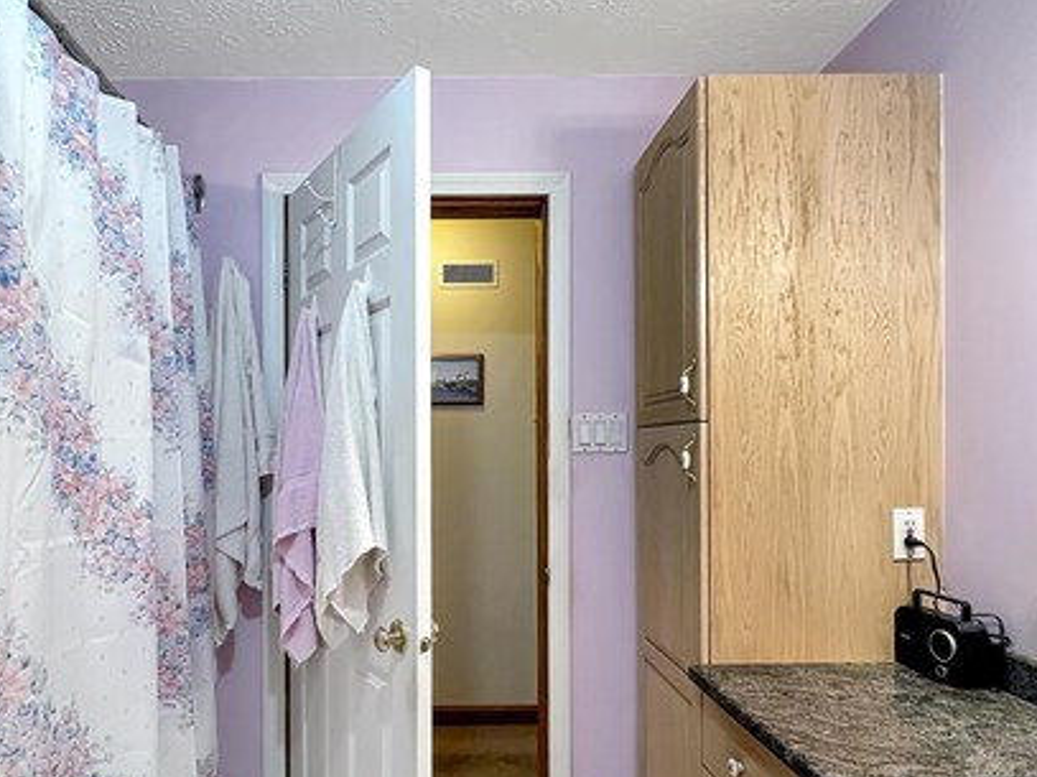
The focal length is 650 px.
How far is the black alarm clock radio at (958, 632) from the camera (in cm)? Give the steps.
Edge pixels: (893, 619), (1008, 662)
True span ≈ 24.2 cm
Span in pixels = √((1008 − 893)² + (662 − 619)²) = 123 px
Distance = focal length × true span ÷ span in pixels = 650 × 24.2 ÷ 123 = 127.9 cm
